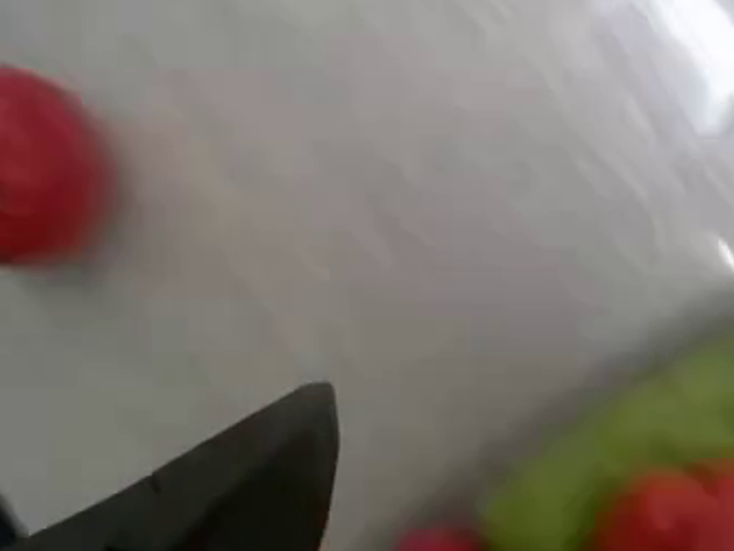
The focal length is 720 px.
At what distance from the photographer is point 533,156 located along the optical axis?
0.242m

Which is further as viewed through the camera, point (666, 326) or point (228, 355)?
point (228, 355)

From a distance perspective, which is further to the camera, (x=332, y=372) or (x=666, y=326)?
(x=332, y=372)

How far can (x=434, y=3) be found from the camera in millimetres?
248

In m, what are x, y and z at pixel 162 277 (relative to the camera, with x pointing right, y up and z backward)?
(-0.077, -0.001, -0.292)

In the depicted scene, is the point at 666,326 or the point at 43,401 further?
the point at 43,401

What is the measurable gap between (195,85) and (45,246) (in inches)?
3.04

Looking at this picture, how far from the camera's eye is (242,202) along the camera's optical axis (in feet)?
0.913

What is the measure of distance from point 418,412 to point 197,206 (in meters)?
0.113

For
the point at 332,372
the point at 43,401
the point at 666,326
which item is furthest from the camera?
the point at 43,401

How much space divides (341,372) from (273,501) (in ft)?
0.623

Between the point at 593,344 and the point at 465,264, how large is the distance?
0.173 ft

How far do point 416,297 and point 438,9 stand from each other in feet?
0.326

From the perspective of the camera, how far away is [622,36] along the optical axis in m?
0.229

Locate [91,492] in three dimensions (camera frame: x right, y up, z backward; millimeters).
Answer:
(-111, -89, -313)

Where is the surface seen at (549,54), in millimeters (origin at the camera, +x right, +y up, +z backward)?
(61, 74, -237)

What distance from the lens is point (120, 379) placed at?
0.993ft

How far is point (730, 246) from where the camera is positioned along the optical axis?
8.83 inches

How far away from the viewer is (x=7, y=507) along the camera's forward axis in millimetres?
326

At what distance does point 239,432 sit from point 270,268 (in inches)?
7.43

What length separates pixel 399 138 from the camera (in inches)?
10.11

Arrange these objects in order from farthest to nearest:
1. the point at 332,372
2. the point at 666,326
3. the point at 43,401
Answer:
the point at 43,401 → the point at 332,372 → the point at 666,326

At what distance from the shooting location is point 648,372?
0.775ft
